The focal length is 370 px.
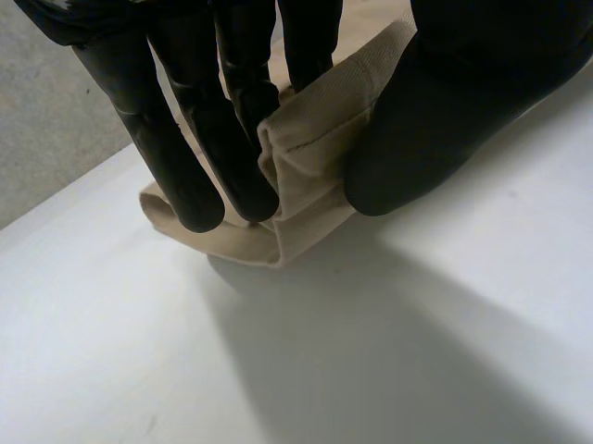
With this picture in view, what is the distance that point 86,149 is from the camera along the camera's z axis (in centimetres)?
60.0

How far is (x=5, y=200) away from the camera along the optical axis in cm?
57.4

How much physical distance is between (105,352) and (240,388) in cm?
12.7

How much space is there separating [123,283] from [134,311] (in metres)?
0.04

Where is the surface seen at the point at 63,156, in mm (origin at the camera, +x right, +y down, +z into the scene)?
(-382, -112, 589)

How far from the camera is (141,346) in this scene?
27.2 centimetres

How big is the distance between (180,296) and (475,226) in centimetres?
23.2

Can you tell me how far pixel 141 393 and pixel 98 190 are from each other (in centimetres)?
35.6

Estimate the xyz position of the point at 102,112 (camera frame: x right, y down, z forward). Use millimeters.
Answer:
(-320, -185, 592)

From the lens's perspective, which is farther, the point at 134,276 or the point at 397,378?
the point at 134,276

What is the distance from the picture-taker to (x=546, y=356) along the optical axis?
18.5cm

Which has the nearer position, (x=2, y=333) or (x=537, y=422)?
(x=537, y=422)

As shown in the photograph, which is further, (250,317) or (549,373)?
(250,317)

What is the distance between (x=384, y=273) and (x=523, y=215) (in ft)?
0.34

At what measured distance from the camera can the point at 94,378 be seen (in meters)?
0.27

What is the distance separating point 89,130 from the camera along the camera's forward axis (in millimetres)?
593

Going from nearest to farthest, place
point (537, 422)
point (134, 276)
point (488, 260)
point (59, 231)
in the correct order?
point (537, 422) < point (488, 260) < point (134, 276) < point (59, 231)

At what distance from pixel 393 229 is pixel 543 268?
0.320 ft

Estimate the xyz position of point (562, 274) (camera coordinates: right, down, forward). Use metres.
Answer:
(0.156, 0.029, 0.212)

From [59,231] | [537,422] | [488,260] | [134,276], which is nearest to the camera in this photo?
[537,422]

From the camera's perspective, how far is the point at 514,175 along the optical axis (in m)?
0.28

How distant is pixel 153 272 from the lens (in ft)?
1.07

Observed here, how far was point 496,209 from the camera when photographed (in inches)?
10.16
